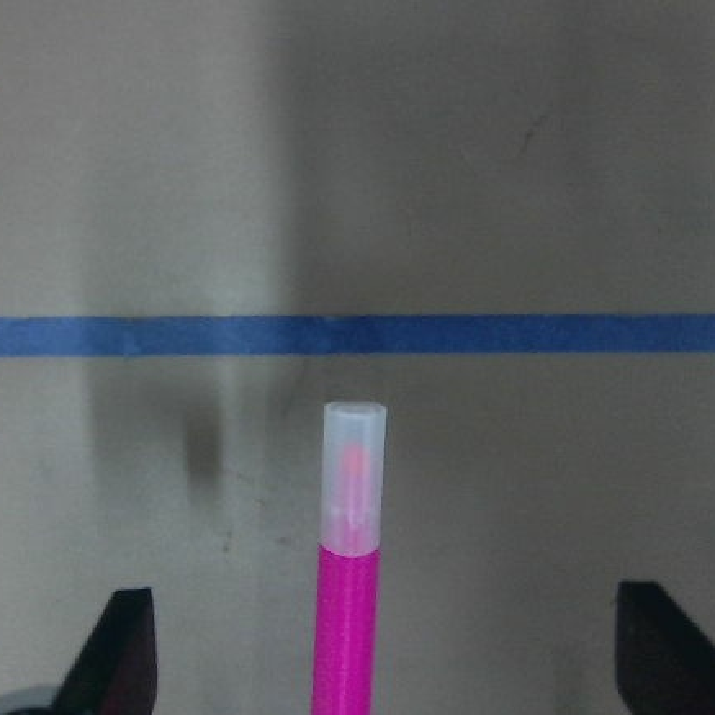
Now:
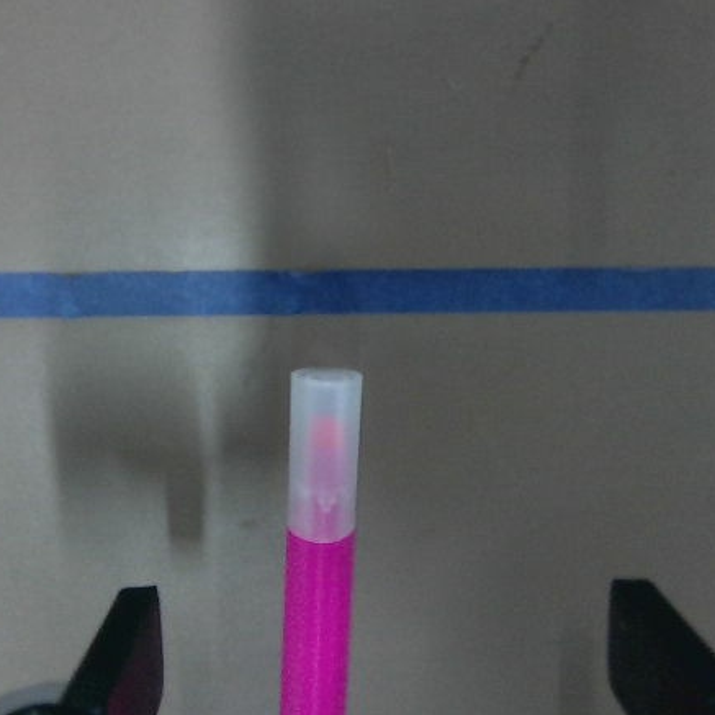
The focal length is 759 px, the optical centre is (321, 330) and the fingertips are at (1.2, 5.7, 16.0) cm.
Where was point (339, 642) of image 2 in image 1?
[365, 649]
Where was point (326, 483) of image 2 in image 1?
[354, 503]
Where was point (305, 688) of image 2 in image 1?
[333, 690]
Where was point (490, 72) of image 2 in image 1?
[498, 146]
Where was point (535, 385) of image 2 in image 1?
[541, 418]
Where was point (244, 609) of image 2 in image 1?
[280, 617]
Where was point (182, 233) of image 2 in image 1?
[229, 283]
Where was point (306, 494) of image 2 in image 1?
[337, 514]
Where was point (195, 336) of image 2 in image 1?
[240, 373]
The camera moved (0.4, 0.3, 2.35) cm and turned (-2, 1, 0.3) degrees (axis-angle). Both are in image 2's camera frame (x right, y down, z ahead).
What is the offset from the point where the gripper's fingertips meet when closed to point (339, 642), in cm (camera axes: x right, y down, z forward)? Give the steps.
Same point in image 1: (365, 649)
Lens distortion: small
With the camera's turn undone = (365, 649) rotated by (2, -1, -0.3) degrees = (353, 618)
Parallax in y = 618 - 642 = -24 px
Pixels from centre = 618 - 330 = 288 px
Depth = (focal length × move down - pixels from centre × move ahead) / parallax = (759 × 0.3 - 288 × 2.35) / (-24) = (227.7 - 676.8) / (-24) = -449.1 / (-24) = 18.7 cm
Right of the camera = (x - centre x) × depth / focal length = (339 - 321) × 18.7 / 759 = 0.4 cm
Down from the camera = (y - centre y) × depth / focal length = (642 - 330) × 18.7 / 759 = 7.7 cm
Offset = (right, down, depth) - fingertips = (0.4, 7.7, 18.7) - (1.2, 5.7, 16.0) = (-0.8, 2.0, 2.7) cm
If I closed now, would that point be between the fingertips? no
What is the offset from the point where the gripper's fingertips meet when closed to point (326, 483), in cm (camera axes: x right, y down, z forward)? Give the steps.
Same point in image 1: (354, 503)
Lens distortion: small
With the camera's turn undone = (354, 503) rotated by (2, -1, -0.3) degrees = (341, 475)
Parallax in x = 341 - 326 = 15 px
Pixels from centre = 341 - 321 = 20 px
Depth = (focal length × move right - pixels from centre × move ahead) / parallax = (759 × 0.4 - 20 × 2.35) / 15 = (303.6 - 47) / 15 = 256.6 / 15 = 17.1 cm
Right of the camera = (x - centre x) × depth / focal length = (326 - 321) × 17.1 / 759 = 0.1 cm
Down from the camera = (y - centre y) × depth / focal length = (483 - 330) × 17.1 / 759 = 3.4 cm
Offset = (right, down, depth) - fingertips = (0.1, 3.4, 17.1) - (1.2, 5.7, 16.0) = (-1.1, -2.3, 1.1) cm
If I closed now, would that point be between the fingertips? no
